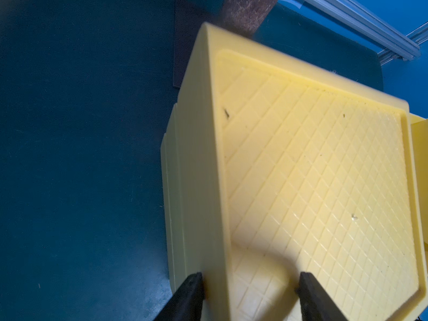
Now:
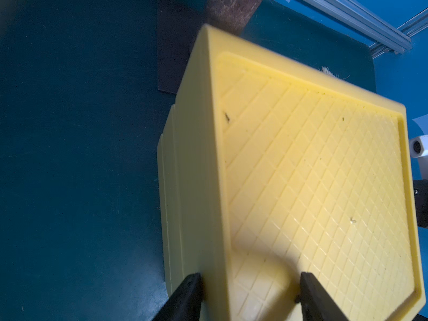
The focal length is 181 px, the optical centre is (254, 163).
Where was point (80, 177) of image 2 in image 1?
[99, 164]
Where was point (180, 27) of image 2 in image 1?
[196, 28]
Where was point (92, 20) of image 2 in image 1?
[117, 20]
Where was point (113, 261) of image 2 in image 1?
[124, 246]
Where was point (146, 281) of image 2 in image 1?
[154, 269]
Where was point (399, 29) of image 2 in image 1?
[408, 36]
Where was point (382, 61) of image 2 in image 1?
[391, 67]
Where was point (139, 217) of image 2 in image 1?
[150, 205]
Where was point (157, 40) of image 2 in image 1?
[174, 39]
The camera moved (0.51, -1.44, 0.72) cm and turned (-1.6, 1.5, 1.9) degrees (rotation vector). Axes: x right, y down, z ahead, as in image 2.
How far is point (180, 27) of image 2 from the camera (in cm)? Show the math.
Same point in image 1: (196, 28)
Lens distortion: small, but non-square pixels can throw off triangulation
Depth by eye ≈ 28.6 cm
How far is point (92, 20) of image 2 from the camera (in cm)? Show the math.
Same point in image 1: (117, 20)
Lens distortion: small, but non-square pixels can throw off triangulation
Depth by eye ≈ 23.1 cm
